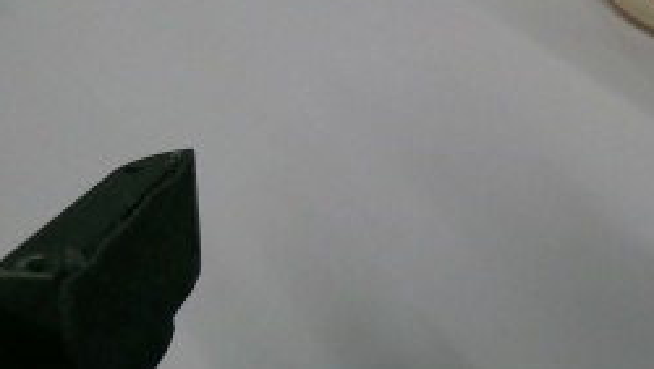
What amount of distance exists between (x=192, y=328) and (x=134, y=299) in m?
0.100

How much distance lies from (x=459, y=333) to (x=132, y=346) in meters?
0.103

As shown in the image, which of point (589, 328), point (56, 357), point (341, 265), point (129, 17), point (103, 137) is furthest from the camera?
point (129, 17)

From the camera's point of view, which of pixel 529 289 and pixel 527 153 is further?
pixel 527 153

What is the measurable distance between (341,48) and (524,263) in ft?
0.375

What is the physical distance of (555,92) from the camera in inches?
7.84

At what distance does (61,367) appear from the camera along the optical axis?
0.214 feet

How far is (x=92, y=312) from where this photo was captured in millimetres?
67

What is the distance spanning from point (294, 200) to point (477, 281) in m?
0.065

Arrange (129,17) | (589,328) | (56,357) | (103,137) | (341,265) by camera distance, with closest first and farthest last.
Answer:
(56,357) → (589,328) → (341,265) → (103,137) → (129,17)

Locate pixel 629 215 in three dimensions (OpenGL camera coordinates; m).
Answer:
(0.093, -0.010, -0.167)

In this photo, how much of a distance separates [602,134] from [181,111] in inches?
6.09

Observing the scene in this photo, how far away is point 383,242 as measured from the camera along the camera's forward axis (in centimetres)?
17.7

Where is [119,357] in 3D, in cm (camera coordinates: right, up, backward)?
(-2.5, -2.1, -7.3)

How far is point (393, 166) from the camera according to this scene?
192 millimetres

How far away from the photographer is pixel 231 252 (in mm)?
184

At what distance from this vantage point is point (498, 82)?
0.206 meters

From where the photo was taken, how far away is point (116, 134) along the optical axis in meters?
0.221

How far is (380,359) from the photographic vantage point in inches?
6.18

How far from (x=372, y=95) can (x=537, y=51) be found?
0.221 feet

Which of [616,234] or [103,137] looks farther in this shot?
[103,137]

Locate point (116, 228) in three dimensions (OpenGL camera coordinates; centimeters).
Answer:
(-2.5, -0.5, -7.2)

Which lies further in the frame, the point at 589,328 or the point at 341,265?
the point at 341,265
